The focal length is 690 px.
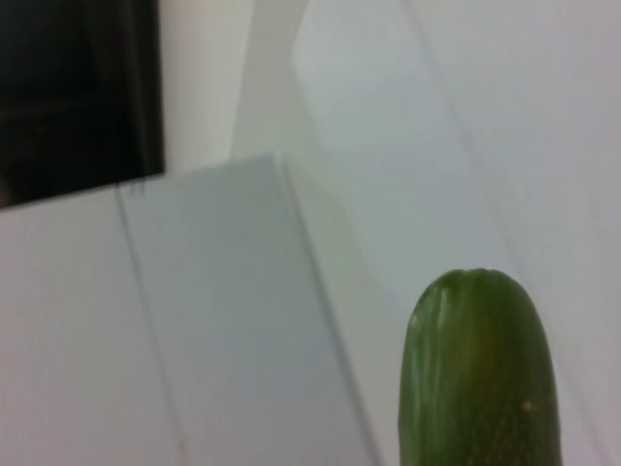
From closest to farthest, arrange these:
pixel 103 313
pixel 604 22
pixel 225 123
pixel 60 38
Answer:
pixel 604 22
pixel 103 313
pixel 225 123
pixel 60 38

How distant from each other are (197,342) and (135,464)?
0.243 m

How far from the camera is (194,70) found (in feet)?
6.517

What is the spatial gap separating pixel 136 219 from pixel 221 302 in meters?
0.235

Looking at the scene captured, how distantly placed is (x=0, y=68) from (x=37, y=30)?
0.890 ft

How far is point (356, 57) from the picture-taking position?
0.929 meters

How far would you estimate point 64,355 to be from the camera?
4.256ft

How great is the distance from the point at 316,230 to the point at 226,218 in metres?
0.205

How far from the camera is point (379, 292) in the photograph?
107.0cm

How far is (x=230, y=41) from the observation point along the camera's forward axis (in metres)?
1.549

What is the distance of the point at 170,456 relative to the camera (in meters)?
1.286

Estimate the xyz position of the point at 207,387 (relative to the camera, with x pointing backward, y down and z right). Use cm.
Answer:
(-132.1, 29.5, -19.5)

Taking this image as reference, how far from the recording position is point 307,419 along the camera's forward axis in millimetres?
1332

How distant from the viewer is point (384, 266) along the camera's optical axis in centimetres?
102.6

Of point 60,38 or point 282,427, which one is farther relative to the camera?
point 60,38

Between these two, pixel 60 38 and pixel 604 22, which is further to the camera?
pixel 60 38

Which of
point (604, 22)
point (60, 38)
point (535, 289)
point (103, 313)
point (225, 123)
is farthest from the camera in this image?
point (60, 38)

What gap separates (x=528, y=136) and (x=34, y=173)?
331.9 centimetres

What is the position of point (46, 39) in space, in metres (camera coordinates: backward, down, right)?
(-2.976, -0.816, -1.113)

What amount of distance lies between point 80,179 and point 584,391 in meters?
3.301

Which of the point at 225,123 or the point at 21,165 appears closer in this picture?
the point at 225,123

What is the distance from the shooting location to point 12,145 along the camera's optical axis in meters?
3.396

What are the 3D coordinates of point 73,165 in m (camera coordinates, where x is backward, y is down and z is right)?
(-3.569, -0.344, -1.204)
